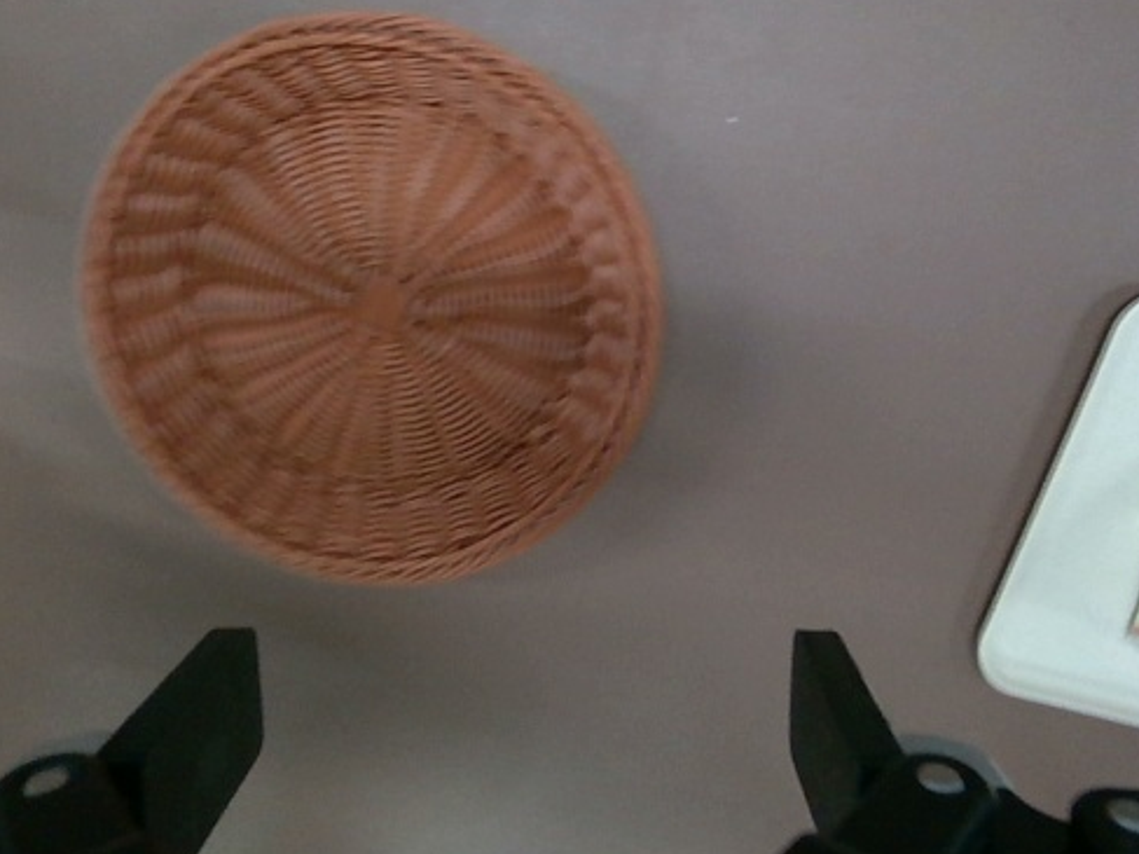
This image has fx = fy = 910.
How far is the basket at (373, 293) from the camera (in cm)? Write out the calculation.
Physical size ≈ 28.8 cm
Edge pixels: (83, 298), (658, 298)
Apparent size = 658 - 83 = 575 px
Distance = focal length * physical size / apparent size = 910 * 28.8 / 575 = 45.6 cm
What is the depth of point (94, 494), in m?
0.537
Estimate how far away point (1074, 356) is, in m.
0.520
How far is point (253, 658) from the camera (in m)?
0.163
